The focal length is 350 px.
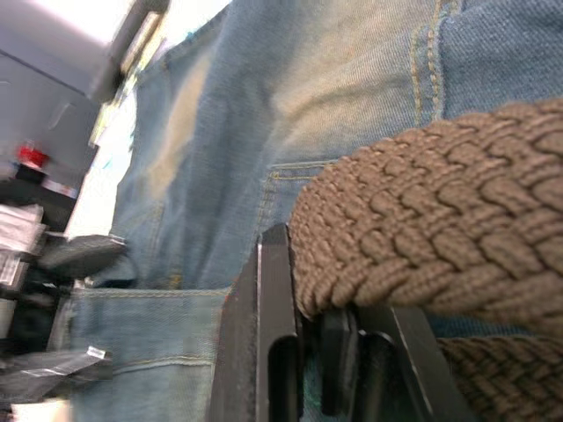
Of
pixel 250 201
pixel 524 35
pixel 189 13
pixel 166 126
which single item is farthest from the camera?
pixel 189 13

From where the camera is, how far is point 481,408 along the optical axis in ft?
0.22

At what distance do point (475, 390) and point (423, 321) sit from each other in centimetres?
2.2

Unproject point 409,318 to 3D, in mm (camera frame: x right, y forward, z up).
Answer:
(24, 62, -20)

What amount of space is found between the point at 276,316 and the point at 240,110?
150 mm

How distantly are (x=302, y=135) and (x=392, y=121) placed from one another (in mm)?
46

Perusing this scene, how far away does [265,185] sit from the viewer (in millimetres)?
154

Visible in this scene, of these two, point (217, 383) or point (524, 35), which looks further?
point (524, 35)

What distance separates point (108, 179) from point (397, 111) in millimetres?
543

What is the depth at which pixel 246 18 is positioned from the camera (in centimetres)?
20.2

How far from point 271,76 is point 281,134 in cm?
4.3

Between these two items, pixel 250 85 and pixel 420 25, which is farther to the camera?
pixel 250 85

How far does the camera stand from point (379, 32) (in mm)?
136

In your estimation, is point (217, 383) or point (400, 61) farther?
point (400, 61)

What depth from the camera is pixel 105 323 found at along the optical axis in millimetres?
159

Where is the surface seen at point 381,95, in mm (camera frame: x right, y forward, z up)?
(36, 123, 41)

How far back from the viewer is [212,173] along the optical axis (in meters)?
0.17

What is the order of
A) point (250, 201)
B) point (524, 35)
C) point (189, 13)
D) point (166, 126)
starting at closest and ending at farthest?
point (524, 35)
point (250, 201)
point (166, 126)
point (189, 13)

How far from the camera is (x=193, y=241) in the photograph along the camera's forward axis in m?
0.16

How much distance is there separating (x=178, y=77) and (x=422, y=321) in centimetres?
33.4

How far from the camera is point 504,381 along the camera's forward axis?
0.07m

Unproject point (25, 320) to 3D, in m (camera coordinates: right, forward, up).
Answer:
(-0.124, 0.165, -0.055)

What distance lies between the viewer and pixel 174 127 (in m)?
0.29
